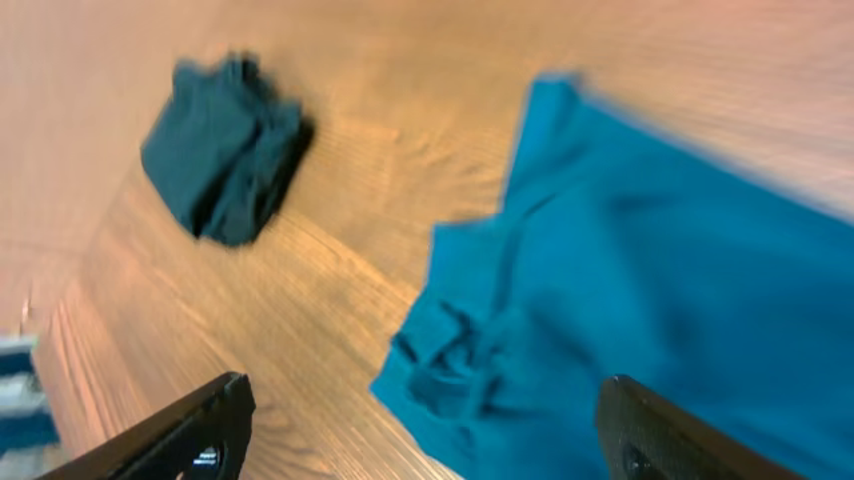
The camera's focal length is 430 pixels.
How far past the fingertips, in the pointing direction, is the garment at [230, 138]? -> about 37.2 centimeters
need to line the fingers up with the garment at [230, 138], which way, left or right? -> left
